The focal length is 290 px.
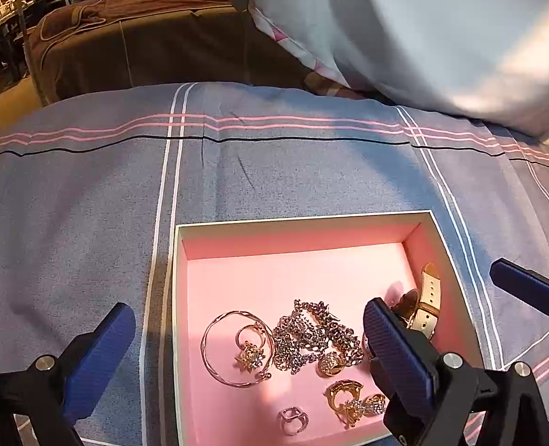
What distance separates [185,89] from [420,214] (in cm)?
30.0

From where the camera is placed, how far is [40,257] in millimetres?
187

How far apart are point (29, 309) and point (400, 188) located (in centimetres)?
37.2

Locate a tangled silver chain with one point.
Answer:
(311,338)

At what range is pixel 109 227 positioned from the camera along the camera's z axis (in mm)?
217

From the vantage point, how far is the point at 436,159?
325mm

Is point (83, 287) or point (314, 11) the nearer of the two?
point (83, 287)

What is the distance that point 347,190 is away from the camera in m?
0.270

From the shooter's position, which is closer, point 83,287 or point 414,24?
point 83,287

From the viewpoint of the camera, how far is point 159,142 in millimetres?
270

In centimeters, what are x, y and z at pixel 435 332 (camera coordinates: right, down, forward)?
(13.6, 9.0, 19.8)

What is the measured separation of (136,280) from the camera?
19.8 centimetres

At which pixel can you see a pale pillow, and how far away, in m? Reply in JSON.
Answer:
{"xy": [436, 10], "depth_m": 0.270}

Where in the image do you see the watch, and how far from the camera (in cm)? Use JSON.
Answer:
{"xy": [427, 303], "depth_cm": 15.5}

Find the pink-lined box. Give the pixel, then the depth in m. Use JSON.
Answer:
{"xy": [299, 229], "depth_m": 0.199}

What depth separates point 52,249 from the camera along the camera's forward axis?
194mm

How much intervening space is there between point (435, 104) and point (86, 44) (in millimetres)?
972

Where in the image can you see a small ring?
(293, 421)

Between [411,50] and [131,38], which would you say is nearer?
[411,50]

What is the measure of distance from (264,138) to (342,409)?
26.2cm

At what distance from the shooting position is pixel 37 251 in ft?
0.621

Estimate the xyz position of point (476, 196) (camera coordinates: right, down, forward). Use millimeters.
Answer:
(265, -33, 303)

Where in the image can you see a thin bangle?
(209,350)
